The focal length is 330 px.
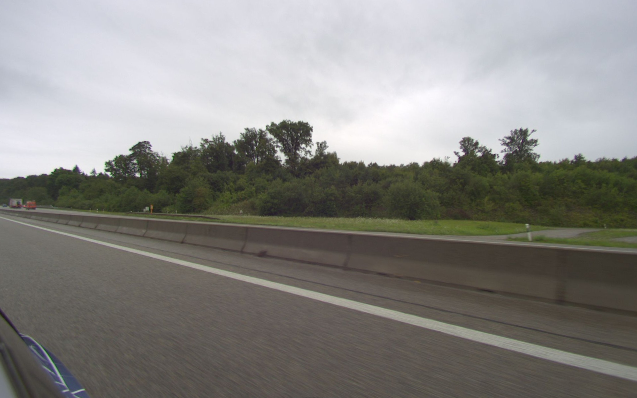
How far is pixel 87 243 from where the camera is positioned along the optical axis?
13.3 metres

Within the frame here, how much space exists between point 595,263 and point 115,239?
1629 centimetres

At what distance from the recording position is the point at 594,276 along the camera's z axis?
15.5 ft

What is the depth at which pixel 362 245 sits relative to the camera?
7394 mm

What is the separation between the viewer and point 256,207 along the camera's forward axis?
79657mm

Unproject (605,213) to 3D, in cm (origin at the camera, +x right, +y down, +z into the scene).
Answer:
(6955, 357, 7895)

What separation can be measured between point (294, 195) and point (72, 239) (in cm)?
6282

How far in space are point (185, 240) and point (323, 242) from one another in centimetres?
698

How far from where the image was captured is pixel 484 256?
5.71m

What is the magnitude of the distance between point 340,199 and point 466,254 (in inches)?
2897

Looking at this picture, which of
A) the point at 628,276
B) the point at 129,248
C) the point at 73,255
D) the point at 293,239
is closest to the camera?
the point at 628,276

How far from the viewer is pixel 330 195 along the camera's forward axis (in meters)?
78.4

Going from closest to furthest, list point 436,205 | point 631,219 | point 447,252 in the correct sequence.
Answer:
point 447,252 → point 436,205 → point 631,219

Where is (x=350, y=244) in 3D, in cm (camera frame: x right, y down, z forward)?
(84, 104, 764)

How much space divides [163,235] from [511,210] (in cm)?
8352

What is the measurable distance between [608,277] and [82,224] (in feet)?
93.1

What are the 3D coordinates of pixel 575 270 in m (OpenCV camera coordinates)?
(3.85, 1.04, 4.86)

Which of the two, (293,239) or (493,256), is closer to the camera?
(493,256)

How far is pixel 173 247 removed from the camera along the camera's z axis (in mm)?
11834

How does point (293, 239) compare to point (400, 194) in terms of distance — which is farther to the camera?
point (400, 194)

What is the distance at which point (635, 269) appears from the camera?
4480 mm

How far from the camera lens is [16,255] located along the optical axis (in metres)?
10.1
